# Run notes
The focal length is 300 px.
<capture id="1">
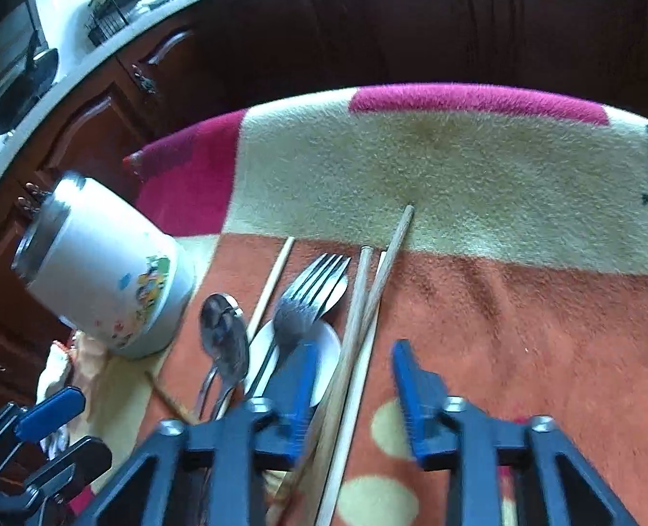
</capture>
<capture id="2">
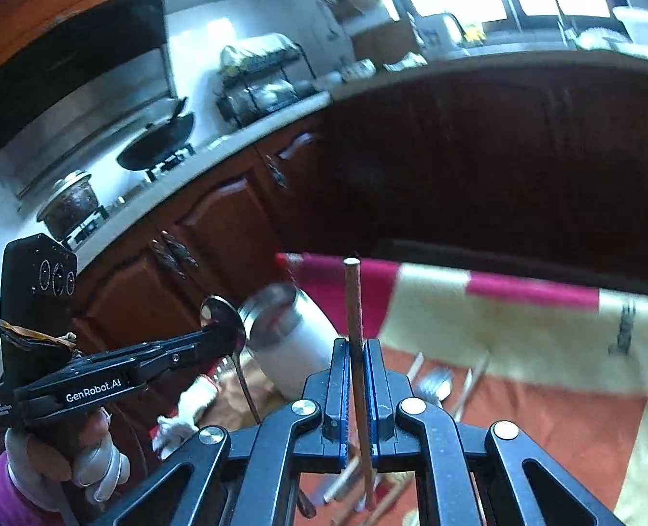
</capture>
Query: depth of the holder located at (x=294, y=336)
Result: approximately 28.9cm
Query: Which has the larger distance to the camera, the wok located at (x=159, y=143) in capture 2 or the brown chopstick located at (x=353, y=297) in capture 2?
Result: the wok
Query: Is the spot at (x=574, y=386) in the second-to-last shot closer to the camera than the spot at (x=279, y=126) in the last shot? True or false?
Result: true
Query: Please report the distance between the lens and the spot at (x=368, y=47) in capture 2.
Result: approximately 125.7cm
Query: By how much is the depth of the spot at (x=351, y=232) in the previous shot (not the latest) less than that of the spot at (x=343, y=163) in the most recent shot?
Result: 97.7cm
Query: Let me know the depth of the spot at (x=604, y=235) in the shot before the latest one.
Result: approximately 10.2cm
